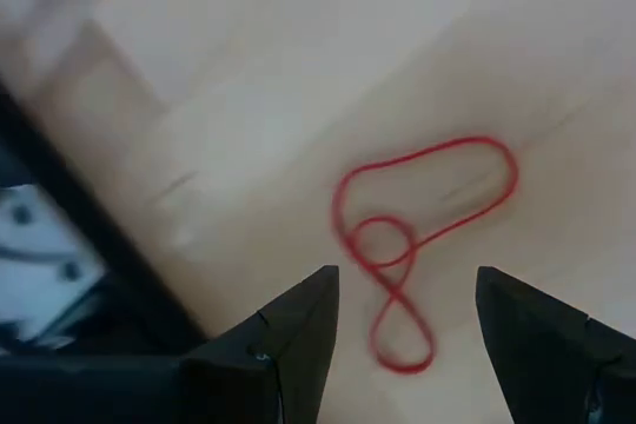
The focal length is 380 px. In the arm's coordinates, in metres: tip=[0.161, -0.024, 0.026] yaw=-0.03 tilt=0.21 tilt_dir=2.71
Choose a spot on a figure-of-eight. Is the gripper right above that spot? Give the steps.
Figure-of-eight: pixel (411, 242)
Where the gripper would land: (409, 236)
Error right in the image ≈ 0.001 m
Error up in the image ≈ -0.003 m
Image right, in the arm's axes = (cos(yaw), sin(yaw)) = (cos(-0.03), sin(-0.03)) = (1.000, -0.030)
Image up, in the arm's axes = (-sin(yaw), cos(yaw)) = (0.030, 1.000)
Move = error right × image right + error up × image up = 0.001 × (1.000, -0.030) + (-0.003) × (0.030, 1.000) = (0.001, -0.003) m
Target = tip + move = (0.161, -0.024) + (0.001, -0.003) = (0.162, -0.027) m
Distance to move = √(0.001² + (-0.003)²) = 0.003 m
Lined up (within 0.02 m)? 0.003 < 0.02, so yes
